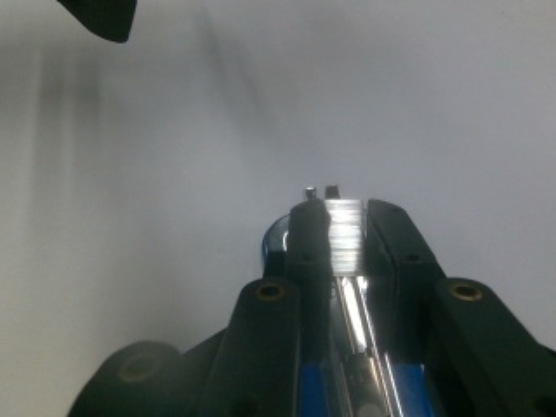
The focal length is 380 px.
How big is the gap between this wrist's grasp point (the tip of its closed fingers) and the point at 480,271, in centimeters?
9.9

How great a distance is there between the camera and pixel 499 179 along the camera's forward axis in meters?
0.194

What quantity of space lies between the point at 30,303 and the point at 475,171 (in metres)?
0.231

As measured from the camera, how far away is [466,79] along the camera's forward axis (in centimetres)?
23.7

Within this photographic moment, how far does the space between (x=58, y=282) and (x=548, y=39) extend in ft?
1.114

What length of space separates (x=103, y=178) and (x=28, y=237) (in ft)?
0.150

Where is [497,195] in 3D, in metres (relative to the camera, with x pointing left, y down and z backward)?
(-0.116, -0.007, -0.189)

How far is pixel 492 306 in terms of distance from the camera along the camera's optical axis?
60mm

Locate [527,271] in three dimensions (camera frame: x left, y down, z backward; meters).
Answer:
(-0.117, 0.030, -0.167)

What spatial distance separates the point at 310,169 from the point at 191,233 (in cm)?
7.1

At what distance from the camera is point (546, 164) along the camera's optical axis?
0.197 meters

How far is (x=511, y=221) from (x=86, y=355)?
0.207 metres

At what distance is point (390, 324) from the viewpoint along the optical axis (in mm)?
74

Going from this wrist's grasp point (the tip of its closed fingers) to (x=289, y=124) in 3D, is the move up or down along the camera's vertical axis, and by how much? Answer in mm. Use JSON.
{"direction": "up", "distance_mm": 57}

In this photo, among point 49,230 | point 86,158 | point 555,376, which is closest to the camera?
point 555,376

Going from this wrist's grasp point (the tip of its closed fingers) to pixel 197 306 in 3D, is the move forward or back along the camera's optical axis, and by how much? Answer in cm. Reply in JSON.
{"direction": "forward", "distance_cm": 6.3}

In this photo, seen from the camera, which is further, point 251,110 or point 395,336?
point 251,110

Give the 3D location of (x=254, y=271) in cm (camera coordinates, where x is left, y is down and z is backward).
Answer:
(1.1, 3.0, -18.0)

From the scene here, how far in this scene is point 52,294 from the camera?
0.183 metres

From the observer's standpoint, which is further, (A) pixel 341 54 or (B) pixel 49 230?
(A) pixel 341 54

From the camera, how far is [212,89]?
0.818 ft

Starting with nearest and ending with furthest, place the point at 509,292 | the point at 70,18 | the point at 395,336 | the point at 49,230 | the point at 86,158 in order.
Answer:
the point at 395,336, the point at 509,292, the point at 49,230, the point at 86,158, the point at 70,18

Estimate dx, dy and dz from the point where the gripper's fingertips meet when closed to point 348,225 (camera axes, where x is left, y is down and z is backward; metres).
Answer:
(0.001, -0.002, 0.017)

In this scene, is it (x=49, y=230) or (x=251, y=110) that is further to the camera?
(x=251, y=110)

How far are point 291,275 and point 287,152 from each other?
0.491 feet

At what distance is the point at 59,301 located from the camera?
18.1cm

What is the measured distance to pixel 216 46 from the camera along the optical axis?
27.3 centimetres
